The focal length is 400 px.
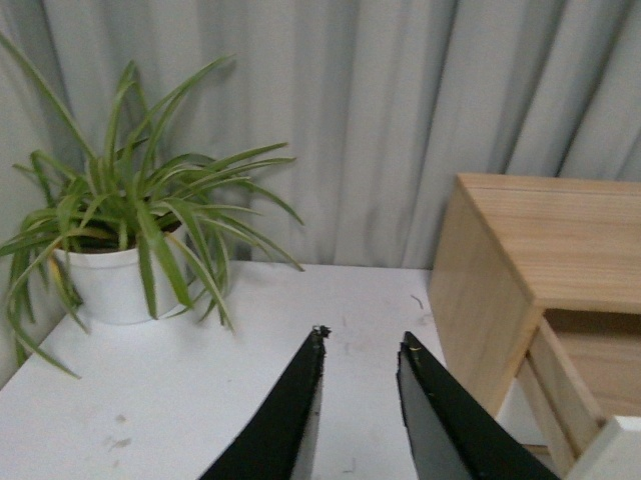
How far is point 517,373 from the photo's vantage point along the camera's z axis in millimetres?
348

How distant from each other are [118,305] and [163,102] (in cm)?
27.1

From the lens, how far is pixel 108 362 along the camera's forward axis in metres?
0.491

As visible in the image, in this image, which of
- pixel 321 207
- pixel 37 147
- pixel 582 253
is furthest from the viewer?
pixel 321 207

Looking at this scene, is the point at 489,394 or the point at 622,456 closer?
the point at 622,456

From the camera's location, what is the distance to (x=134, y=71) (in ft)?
1.760

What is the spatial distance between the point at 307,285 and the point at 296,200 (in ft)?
0.449

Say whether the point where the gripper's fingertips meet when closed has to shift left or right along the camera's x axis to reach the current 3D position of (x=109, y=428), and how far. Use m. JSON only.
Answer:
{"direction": "left", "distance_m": 0.232}

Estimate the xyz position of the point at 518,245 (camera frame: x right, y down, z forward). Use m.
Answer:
(0.186, 0.000, 0.373)

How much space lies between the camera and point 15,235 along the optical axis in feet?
1.525

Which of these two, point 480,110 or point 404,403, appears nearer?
point 404,403

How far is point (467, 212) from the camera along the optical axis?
46.9 centimetres

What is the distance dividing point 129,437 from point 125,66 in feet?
1.518

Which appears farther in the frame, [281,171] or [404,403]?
[281,171]

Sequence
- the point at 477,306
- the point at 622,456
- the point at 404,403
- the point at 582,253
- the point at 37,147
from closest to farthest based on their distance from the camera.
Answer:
the point at 404,403 → the point at 622,456 → the point at 582,253 → the point at 477,306 → the point at 37,147

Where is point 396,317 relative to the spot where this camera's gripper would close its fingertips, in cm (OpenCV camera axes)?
(10.2, 8.5, 48.8)

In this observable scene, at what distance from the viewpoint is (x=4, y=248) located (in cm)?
43.3

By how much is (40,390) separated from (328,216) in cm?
44.0

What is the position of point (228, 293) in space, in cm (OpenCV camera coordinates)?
(-14.1, 7.4, 61.5)

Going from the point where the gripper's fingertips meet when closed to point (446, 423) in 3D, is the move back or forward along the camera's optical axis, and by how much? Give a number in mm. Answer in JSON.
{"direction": "back", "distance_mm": 33}

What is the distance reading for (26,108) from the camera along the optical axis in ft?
1.542

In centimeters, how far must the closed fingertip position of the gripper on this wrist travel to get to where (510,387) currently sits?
32.1

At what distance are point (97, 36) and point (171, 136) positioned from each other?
0.147 meters

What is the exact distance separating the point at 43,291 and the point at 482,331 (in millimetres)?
541

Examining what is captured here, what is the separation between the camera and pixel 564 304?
0.309 m

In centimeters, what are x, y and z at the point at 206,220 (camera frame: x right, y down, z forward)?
(-14.6, -3.2, 51.5)

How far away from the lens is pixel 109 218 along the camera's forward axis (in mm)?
504
